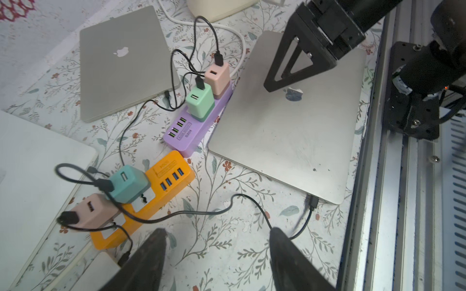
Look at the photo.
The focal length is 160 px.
**Question:** How far forward along the gripper's pointing direction does the floral table cover at pixel <217, 252> sit relative to the gripper's fingertips?
[A] 4.0 cm
[B] 7.6 cm
**Answer:** [B] 7.6 cm

**Question:** How do I reposition the tool tip sideways and up or down so it's aimed at the floral table cover at pixel <217, 252>?
[A] left by 0.7 cm / up by 13.8 cm
[B] left by 0.7 cm / down by 13.8 cm
**Answer:** [B] left by 0.7 cm / down by 13.8 cm

